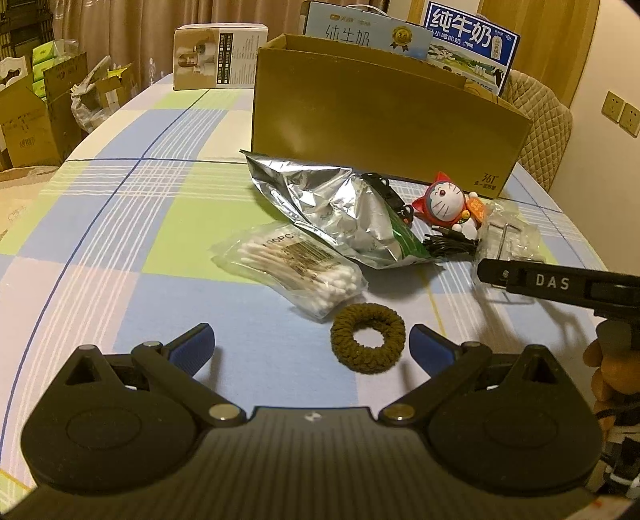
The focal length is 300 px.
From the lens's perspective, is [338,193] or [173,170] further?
[173,170]

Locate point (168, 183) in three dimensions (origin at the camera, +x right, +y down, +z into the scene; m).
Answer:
(-0.146, -0.072, 0.273)

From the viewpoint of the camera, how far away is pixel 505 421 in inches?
1.90

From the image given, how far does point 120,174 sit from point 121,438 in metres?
0.31

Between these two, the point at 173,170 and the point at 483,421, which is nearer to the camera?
the point at 483,421

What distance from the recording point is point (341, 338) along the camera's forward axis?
0.17 m

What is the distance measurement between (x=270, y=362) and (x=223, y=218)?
0.13 m

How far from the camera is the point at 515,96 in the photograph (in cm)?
61.2

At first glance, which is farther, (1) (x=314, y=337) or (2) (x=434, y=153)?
(2) (x=434, y=153)

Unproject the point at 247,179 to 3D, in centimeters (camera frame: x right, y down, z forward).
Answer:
(-6.6, -7.6, 29.3)

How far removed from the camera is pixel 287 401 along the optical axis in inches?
5.79

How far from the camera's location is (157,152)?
0.31 meters

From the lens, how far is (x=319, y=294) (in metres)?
0.18

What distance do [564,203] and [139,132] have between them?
1.20m

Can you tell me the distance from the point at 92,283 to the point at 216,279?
3.83 inches

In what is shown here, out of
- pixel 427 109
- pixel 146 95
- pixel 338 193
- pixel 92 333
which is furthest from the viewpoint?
pixel 146 95

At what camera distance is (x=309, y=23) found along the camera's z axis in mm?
445

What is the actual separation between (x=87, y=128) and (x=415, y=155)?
1063mm

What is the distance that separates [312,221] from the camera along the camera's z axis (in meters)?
0.23

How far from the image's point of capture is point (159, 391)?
0.07 metres

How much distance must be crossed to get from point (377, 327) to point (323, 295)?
0.143 feet

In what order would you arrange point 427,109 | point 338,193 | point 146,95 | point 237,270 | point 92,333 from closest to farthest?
point 92,333 < point 237,270 < point 338,193 < point 427,109 < point 146,95

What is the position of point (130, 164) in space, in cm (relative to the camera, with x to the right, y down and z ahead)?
(-21.1, -10.4, 28.9)
